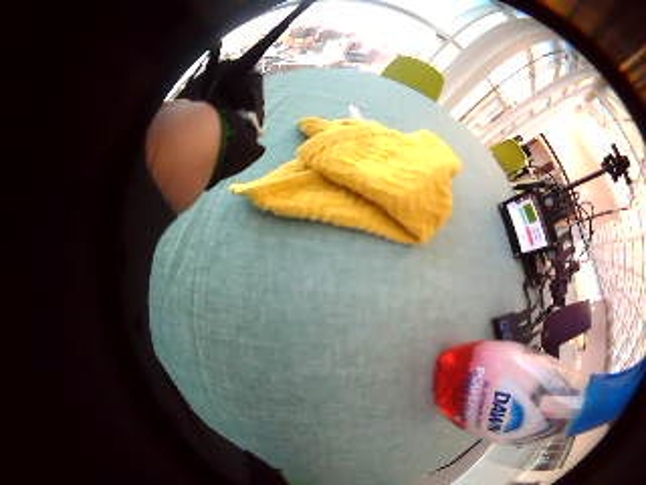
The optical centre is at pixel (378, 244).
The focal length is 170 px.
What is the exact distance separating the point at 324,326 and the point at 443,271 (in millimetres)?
131

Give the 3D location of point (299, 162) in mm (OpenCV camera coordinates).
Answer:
(-72, -75, 129)

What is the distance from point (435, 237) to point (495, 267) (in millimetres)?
141

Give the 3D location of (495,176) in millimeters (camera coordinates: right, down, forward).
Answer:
(342, -198, 378)

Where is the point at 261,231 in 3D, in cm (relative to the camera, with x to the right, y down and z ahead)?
(-9.5, -1.1, 11.2)

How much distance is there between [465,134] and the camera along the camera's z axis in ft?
1.306

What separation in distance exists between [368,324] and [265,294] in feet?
0.275

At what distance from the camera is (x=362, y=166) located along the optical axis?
126 millimetres

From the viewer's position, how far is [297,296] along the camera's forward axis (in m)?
0.110

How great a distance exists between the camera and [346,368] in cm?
10.5

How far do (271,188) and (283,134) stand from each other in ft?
0.349

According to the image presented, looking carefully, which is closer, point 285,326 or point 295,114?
point 285,326

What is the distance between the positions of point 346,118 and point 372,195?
16.9cm

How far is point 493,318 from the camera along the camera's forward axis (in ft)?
0.618

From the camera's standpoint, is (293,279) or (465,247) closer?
(293,279)

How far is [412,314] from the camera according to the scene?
14.2 cm

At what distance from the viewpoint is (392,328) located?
13.1 centimetres

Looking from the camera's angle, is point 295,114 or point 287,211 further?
point 295,114

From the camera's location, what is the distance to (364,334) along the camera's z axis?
0.120m

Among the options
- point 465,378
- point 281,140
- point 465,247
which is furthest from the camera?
point 465,247

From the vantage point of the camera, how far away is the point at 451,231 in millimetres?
197

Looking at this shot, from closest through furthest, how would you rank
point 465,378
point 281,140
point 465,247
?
point 465,378, point 281,140, point 465,247

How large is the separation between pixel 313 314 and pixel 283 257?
0.049m
